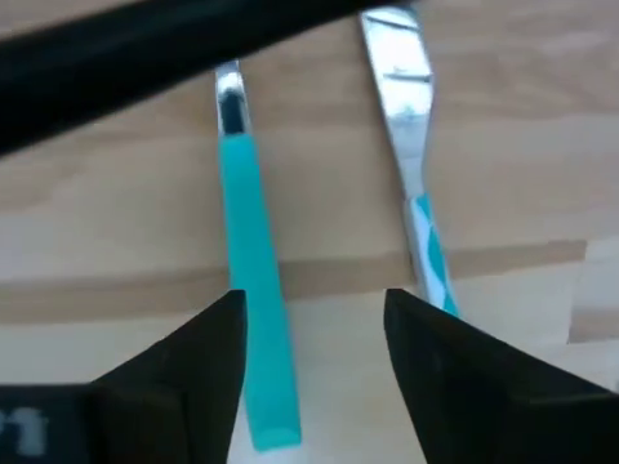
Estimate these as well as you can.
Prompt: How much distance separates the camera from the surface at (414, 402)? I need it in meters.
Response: 0.090 meters

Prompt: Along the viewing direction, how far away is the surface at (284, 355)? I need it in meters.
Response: 0.146 meters

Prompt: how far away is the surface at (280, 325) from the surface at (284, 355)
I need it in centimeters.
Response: 1.2 centimeters

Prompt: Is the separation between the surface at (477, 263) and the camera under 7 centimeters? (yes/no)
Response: no

